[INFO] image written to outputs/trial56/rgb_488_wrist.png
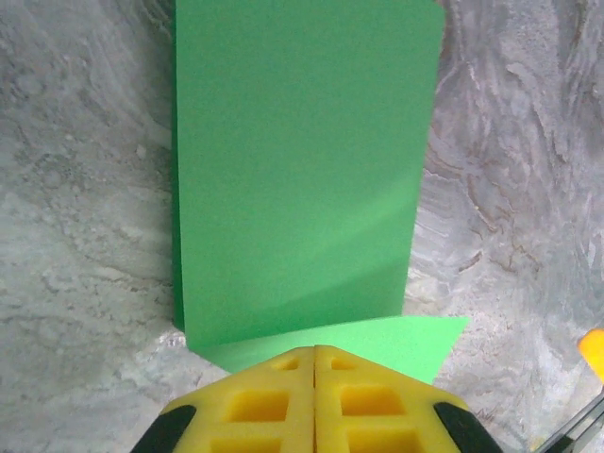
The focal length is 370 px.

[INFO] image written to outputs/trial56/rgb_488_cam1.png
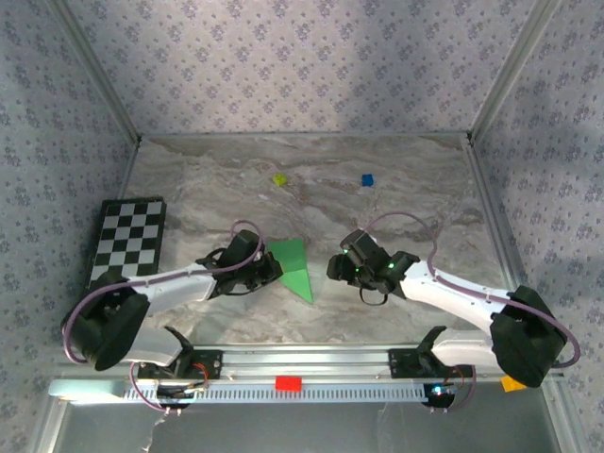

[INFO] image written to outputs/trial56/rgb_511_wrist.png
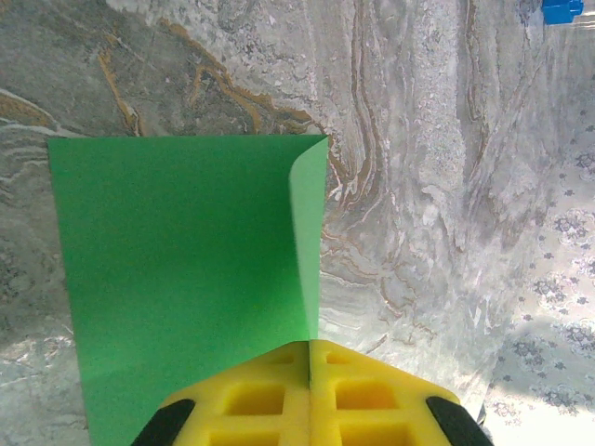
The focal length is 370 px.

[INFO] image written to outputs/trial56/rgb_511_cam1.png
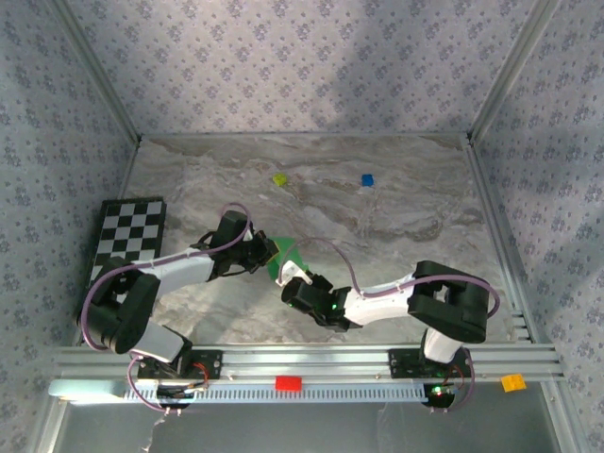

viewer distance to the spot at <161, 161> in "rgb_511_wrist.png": 0.098 metres
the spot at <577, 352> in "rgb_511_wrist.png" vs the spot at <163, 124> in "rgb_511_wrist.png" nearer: the spot at <163, 124> in "rgb_511_wrist.png"
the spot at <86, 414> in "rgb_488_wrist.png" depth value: 0.092 metres
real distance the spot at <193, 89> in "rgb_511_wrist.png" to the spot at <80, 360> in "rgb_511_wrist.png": 0.081 metres
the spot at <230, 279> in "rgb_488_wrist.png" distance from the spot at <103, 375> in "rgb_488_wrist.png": 0.040 metres
